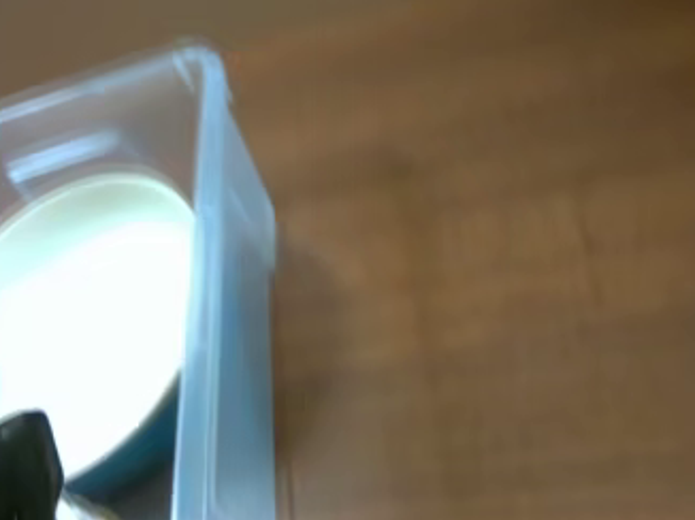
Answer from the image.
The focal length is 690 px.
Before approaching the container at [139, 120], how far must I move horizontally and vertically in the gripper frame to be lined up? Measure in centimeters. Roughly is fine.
It's 18 centimeters left and 8 centimeters down in the gripper's frame.
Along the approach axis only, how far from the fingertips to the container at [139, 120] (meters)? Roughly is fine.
0.38 meters or so.
